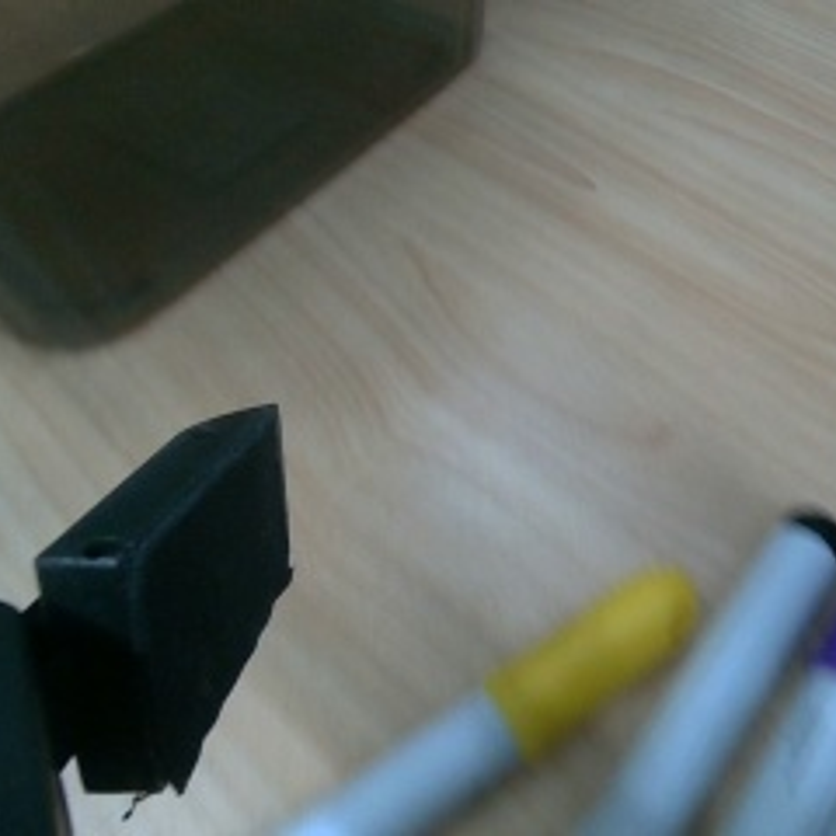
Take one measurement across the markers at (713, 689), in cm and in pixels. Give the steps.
Real size ≈ 1.6 cm
Edges: (681, 670), (755, 716)
Size in the image = sqrt((755 - 681)^2 + (716 - 670)^2) = 87 px
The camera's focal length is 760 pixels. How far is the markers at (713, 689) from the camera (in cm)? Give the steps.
Distance = focal length * real size / size in the image = 760 * 1.6 / 87 = 14.0 cm
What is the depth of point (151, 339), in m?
0.207
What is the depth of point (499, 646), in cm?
16.0
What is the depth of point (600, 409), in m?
0.193
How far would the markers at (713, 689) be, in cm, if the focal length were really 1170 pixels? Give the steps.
Distance = focal length * real size / size in the image = 1170 * 1.6 / 87 = 21.5 cm
